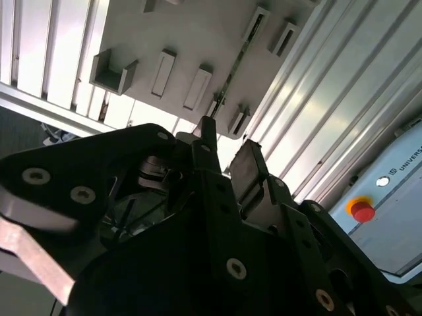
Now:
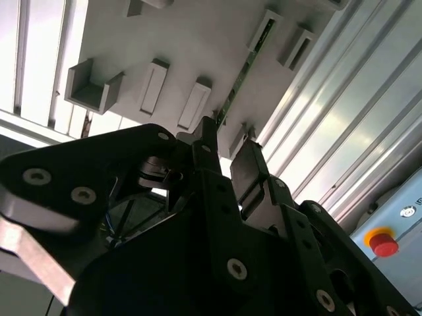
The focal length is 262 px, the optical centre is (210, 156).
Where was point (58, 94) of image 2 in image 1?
[80, 81]
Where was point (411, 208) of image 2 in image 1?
[386, 178]
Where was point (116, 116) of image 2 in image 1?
[130, 99]
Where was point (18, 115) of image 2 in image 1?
[45, 100]
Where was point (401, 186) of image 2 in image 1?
[376, 159]
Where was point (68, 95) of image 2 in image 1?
[92, 78]
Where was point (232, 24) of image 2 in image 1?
[229, 19]
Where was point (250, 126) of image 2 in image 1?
[246, 107]
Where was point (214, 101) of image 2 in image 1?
[214, 84]
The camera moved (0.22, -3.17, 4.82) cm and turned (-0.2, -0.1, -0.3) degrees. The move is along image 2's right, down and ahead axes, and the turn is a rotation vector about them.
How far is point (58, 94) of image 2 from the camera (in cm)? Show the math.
In image 1: (80, 81)
Lens distortion: small
Corrected for the turn = (80, 81) rotated by (0.2, 0.1, 0.3) degrees = (81, 79)
Parallax in x = 81 - 58 = 23 px
Pixels from centre = 81 - 210 = -129 px
Depth = (focal length · move right - pixels from centre · move ahead) / parallax = (262 · 0.22 - (-129) · 4.82) / 23 = (57.64 - (-621.78)) / 23 = 679.42 / 23 = 29.5 cm
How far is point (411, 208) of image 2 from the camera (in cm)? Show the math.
In image 1: (386, 178)
Lens distortion: small
Corrected for the turn = (386, 178) rotated by (0.2, 0.1, 0.3) degrees = (386, 178)
Parallax in y = 178 - 208 = -30 px
Pixels from centre = 178 - 156 = 22 px
Depth = (focal length · move down - pixels from centre · move ahead) / parallax = (262 · (-3.17) - 22 · 4.82) / (-30) = (-830.54 - 106.04) / (-30) = -936.58 / (-30) = 31.2 cm
